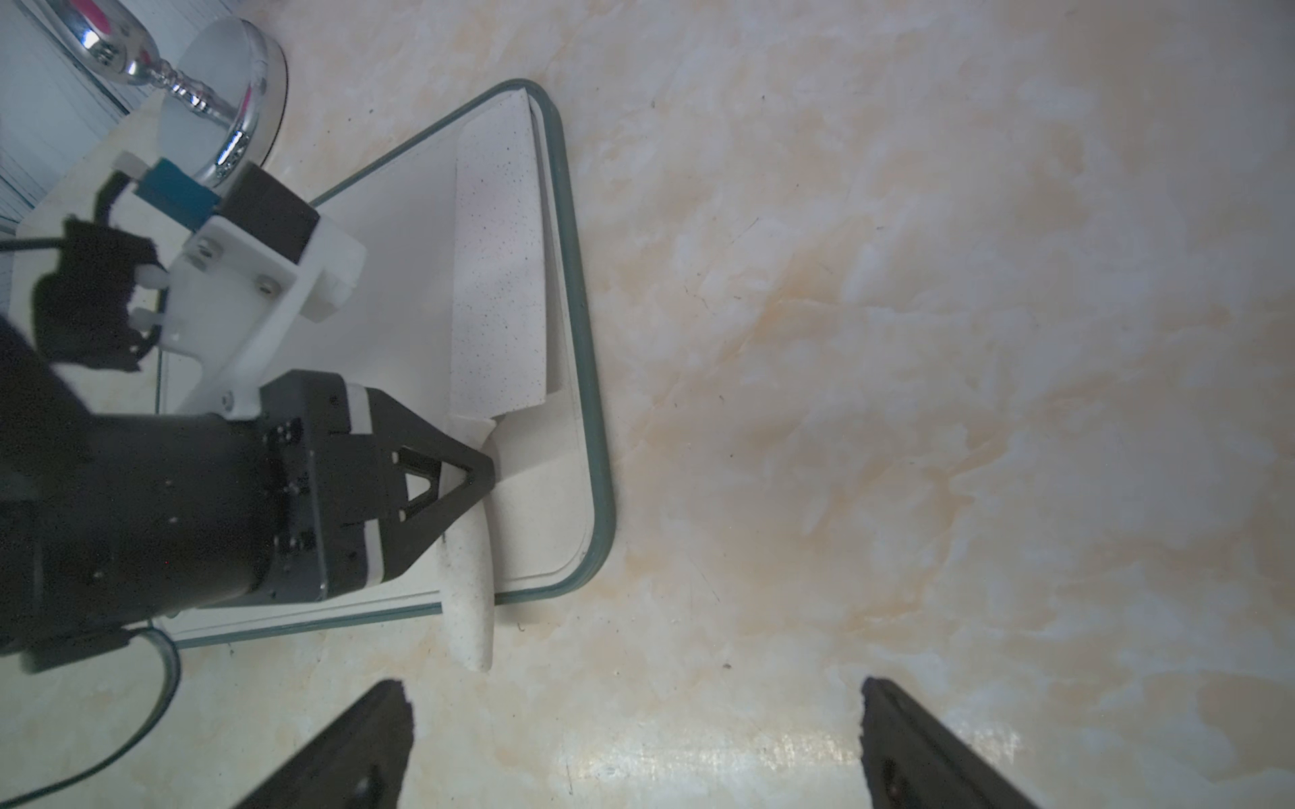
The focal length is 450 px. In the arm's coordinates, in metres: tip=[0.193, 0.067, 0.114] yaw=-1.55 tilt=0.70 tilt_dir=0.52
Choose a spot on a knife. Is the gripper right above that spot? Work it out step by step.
Knife: pixel (500, 281)
Spot straight below the gripper: (738, 578)
Offset right in the picture ~ -0.128 m
Offset up in the picture ~ 0.141 m
Picture right, in the arm's axes = (cos(yaw), sin(yaw)) = (cos(-1.55), sin(-1.55)) = (0.021, -1.000)
Picture up, in the arm's axes = (-sin(yaw), cos(yaw)) = (1.000, 0.021)
Move = offset right * picture right + offset up * picture up = -0.128 * (0.021, -1.000) + 0.141 * (1.000, 0.021) = (0.138, 0.131) m
Target = tip + move = (0.193, 0.067) + (0.138, 0.131) = (0.331, 0.198) m
Distance to move = sqrt(0.138**2 + 0.131**2) = 0.190 m
Lined up (within 0.02 m)? 0.190 >= 0.02, so no
